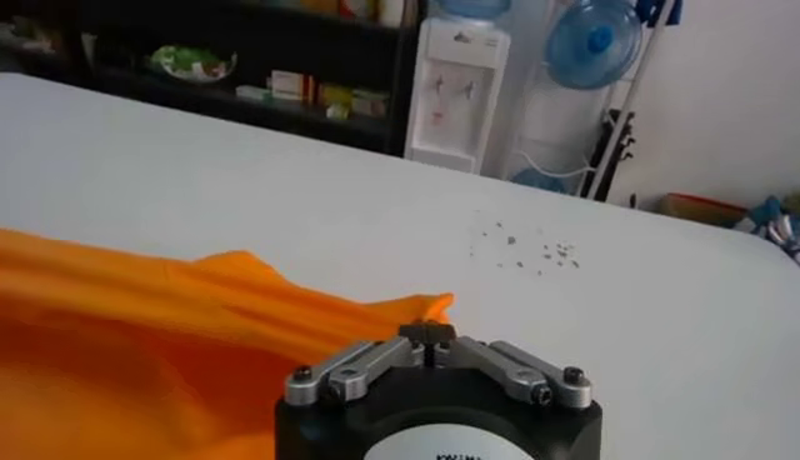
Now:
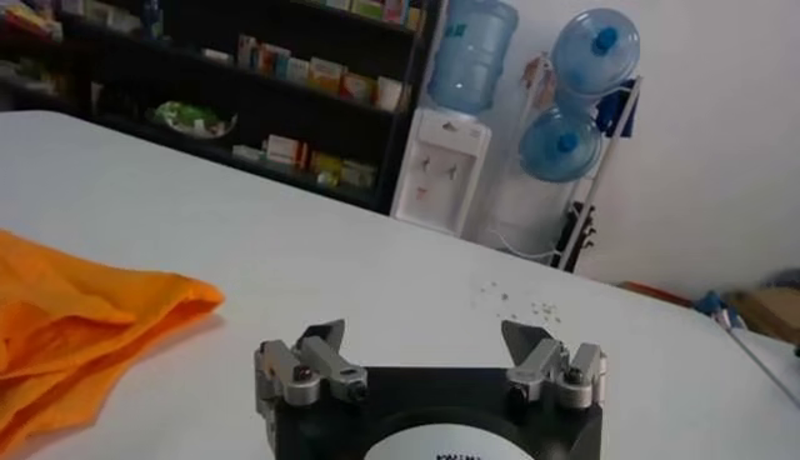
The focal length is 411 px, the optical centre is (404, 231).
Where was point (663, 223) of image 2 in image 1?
[714, 123]
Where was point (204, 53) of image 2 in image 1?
out of view
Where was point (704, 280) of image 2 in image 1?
[762, 182]
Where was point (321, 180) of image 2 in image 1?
[331, 114]
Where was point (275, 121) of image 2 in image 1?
[277, 55]
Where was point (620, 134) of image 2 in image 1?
[665, 22]
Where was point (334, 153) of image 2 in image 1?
[341, 83]
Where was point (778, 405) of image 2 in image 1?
out of view
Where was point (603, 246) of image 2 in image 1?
[643, 157]
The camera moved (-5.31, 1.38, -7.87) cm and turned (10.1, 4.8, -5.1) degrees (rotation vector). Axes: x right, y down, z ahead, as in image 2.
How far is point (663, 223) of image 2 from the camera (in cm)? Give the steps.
Match in image 1: (714, 123)
Lens distortion: small
Without the rotation = (714, 123) rotated by (-10.1, -4.8, 5.1) degrees = (661, 226)
Disparity in y = 226 - 223 = 3 px, too small to triangulate
Depth ≈ 186.0 cm
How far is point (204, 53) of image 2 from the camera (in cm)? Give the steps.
Match in image 1: out of view, so can't triangulate
Depth ≈ 181.9 cm
